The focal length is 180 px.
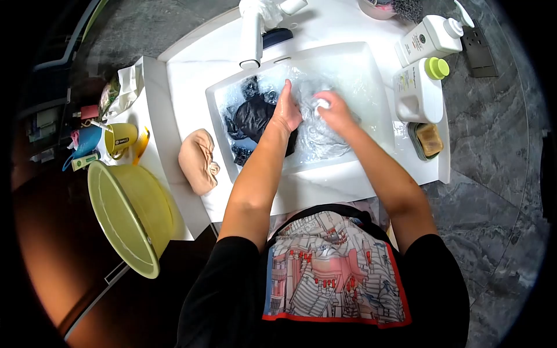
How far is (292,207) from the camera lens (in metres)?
0.526

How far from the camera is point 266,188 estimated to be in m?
0.348

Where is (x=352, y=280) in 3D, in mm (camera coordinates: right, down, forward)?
(82, 124, 177)

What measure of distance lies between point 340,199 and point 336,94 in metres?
0.287

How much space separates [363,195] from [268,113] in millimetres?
371

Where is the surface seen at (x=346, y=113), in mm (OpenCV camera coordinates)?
(142, -146, 369)

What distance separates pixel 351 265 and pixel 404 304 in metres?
0.097

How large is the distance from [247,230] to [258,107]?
34.9 centimetres

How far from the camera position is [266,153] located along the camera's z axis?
374 millimetres

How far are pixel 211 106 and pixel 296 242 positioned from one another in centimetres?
46.6

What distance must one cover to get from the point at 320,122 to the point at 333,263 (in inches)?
14.03

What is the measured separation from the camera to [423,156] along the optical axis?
0.397 m

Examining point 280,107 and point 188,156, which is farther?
point 188,156

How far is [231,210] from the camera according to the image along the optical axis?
318 mm

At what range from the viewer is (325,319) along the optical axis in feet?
0.505

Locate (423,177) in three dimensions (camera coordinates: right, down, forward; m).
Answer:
(0.411, 0.000, 0.411)

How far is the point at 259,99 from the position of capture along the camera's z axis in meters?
0.485

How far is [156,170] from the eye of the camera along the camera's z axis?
0.446 meters

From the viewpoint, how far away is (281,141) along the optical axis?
40.1 cm

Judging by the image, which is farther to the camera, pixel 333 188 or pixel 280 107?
pixel 333 188
